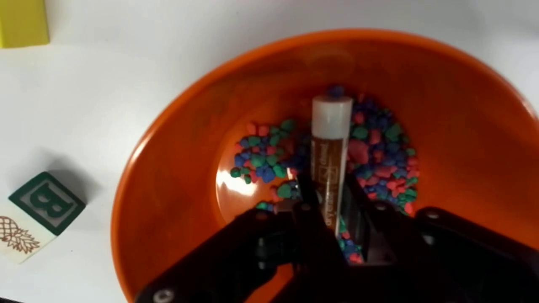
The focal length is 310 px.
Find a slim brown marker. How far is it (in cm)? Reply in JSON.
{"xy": [327, 157], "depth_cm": 14.6}
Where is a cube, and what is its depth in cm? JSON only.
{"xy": [42, 208], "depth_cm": 16.1}
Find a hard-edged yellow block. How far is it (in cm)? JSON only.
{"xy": [23, 20], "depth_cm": 13.1}
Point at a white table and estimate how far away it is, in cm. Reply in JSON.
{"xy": [109, 84], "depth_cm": 15.7}
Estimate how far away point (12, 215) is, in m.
0.152
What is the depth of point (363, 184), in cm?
17.4
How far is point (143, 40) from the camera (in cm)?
14.9
